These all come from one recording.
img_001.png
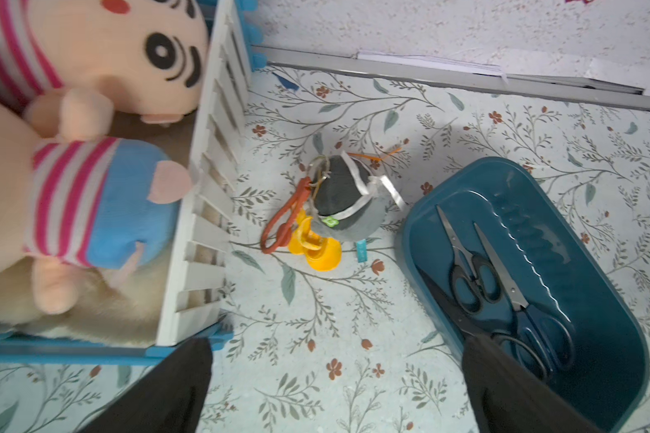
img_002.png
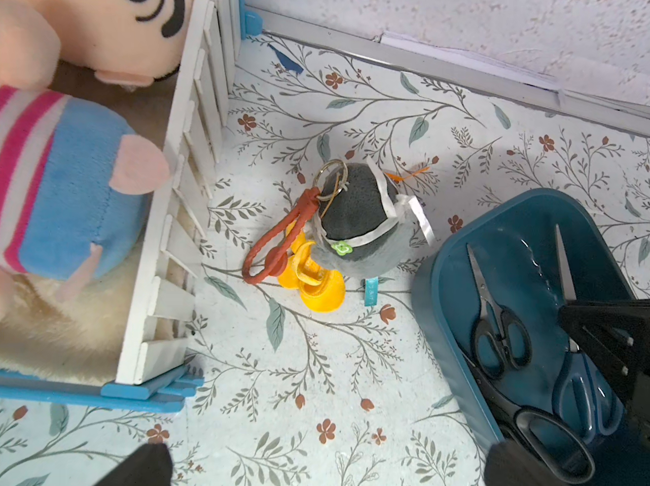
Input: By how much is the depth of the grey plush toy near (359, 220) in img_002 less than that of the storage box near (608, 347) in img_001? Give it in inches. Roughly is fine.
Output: 2 in.
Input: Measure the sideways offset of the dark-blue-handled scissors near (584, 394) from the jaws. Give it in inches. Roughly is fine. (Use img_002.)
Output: 9 in right.
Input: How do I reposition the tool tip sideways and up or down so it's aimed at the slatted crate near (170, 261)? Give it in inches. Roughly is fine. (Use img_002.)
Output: 4 in left and 0 in up.
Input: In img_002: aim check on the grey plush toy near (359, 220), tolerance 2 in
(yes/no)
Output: Yes.
